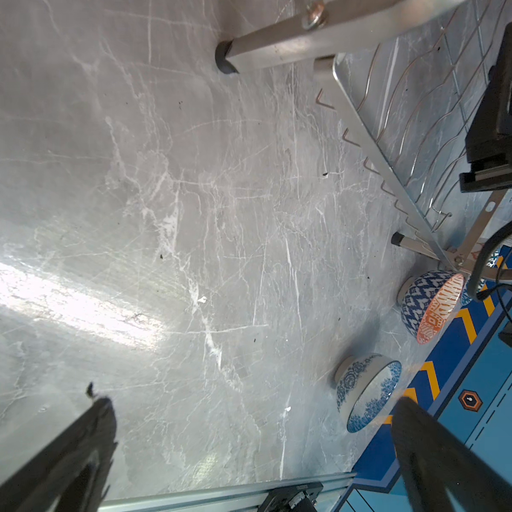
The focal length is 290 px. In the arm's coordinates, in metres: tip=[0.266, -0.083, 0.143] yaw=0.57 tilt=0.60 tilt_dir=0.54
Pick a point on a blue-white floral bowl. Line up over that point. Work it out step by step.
Blue-white floral bowl: pixel (367, 377)
Spot straight below the gripper: (138, 251)
Offset right in the image: about 0.243 m
Offset up in the image: about -0.233 m
Image right, in the arm's axes = (cos(yaw), sin(yaw)) = (cos(0.57), sin(0.57)) = (0.842, 0.540)
Image up, in the arm's axes = (-sin(yaw), cos(yaw)) = (-0.540, 0.842)
Move = offset right * image right + offset up * image up = 0.243 * (0.842, 0.540) + (-0.233) * (-0.540, 0.842) = (0.330, -0.065) m
New position = tip + move = (0.266, -0.083) + (0.330, -0.065) = (0.596, -0.148) m
Length of the move = sqrt(0.330^2 + (-0.065)^2) = 0.336 m
Lined up before moving (within 0.02 m)? 0.336 >= 0.02, so no
